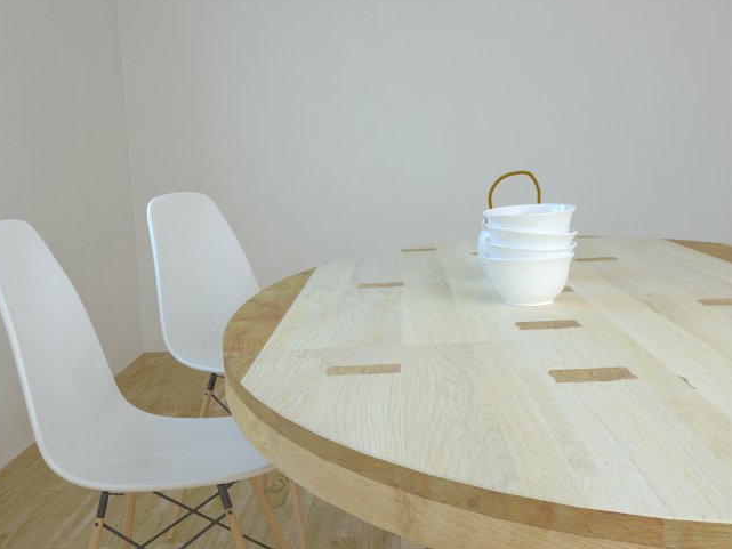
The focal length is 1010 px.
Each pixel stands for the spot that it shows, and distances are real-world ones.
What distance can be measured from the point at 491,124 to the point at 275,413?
414 cm

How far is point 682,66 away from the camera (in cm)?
498

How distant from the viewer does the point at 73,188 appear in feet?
13.9

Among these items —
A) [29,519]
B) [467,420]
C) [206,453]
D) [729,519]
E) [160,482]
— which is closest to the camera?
[729,519]

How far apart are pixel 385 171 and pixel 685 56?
62.5 inches

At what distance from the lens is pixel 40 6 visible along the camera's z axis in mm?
3933

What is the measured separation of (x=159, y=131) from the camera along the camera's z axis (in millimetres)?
5103

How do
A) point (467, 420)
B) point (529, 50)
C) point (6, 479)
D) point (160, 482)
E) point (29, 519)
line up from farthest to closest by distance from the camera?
point (529, 50), point (6, 479), point (29, 519), point (160, 482), point (467, 420)

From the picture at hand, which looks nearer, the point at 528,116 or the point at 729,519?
the point at 729,519

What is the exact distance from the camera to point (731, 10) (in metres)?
4.94

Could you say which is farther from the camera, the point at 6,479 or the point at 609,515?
the point at 6,479

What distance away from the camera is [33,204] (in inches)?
148

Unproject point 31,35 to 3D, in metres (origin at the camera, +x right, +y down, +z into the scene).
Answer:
(-1.26, -0.90, 3.82)

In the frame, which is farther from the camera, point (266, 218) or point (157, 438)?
point (266, 218)

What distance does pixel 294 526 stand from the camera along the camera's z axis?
2.71 metres

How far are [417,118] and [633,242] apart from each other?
2643 mm

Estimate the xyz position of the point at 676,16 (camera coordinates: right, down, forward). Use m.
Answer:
(1.53, -1.27, 4.95)

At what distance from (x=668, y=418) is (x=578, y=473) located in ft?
0.61

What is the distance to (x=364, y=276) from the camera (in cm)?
213

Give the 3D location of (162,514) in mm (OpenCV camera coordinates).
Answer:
(-573, 676, 2860)

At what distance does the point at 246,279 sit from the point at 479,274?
3.26 ft

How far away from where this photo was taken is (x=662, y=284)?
1.81m

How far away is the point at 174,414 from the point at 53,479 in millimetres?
779
